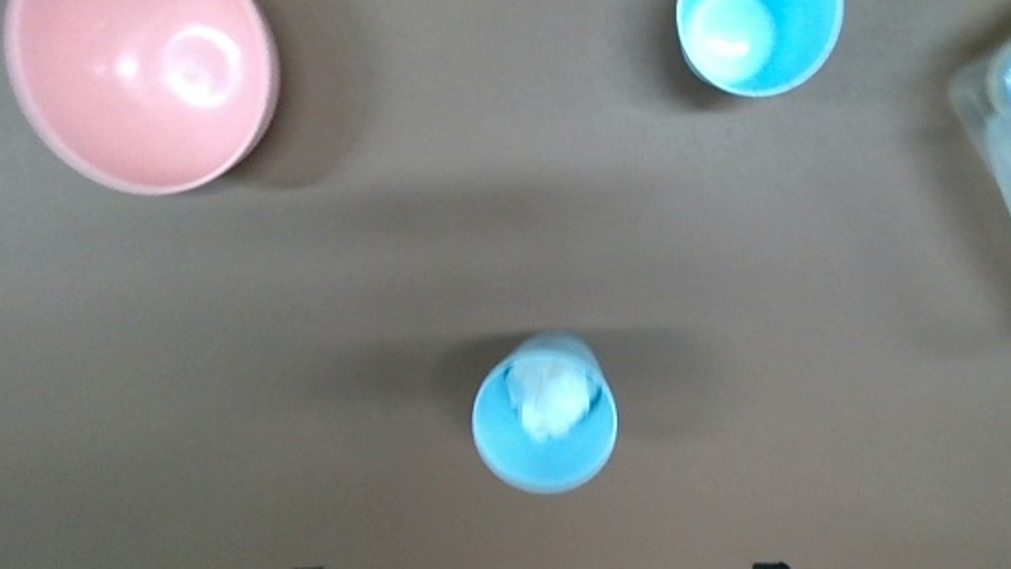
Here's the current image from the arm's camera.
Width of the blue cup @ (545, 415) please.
8.3 centimeters
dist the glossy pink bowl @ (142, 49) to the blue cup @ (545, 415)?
31.2 centimeters
